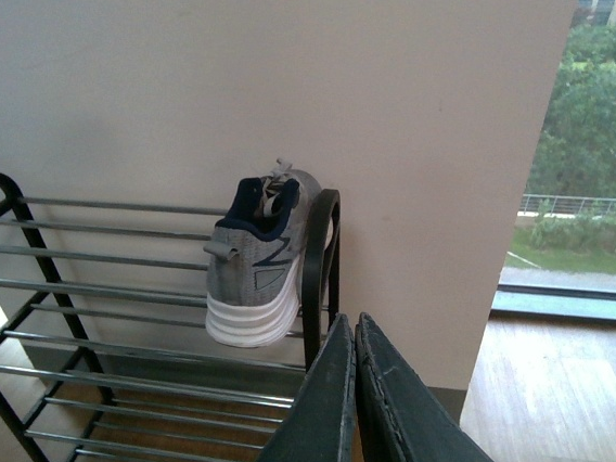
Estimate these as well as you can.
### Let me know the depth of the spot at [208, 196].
61.9 cm.

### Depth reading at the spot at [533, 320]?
110.9 cm.

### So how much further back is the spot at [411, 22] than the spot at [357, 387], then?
37.8 cm.

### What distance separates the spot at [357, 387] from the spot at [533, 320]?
119.3 cm.

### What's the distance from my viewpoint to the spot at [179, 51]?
52.0 cm.

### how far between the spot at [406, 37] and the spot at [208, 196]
33.4 cm.

